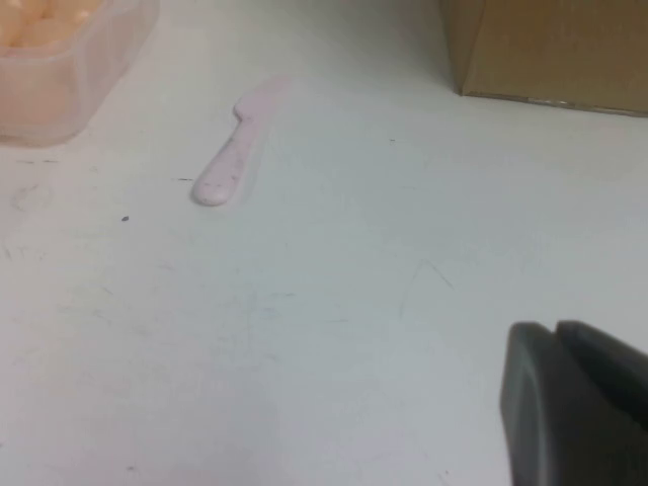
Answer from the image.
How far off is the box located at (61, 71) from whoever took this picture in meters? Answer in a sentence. The range from the camera to the box located at (61, 71) is 0.346 m.
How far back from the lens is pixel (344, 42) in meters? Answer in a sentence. The distance from the camera to pixel (344, 42) is 0.529 m.
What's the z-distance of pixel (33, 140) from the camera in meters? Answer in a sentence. From where the picture was taken, pixel (33, 140) is about 0.370 m away.
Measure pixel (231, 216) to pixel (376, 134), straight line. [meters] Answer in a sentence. Going straight from pixel (231, 216) to pixel (376, 134) covers 0.134 m.
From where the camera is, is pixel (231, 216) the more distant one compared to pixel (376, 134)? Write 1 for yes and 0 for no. 0
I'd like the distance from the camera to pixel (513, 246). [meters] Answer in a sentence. From the lens, pixel (513, 246) is about 0.343 m away.
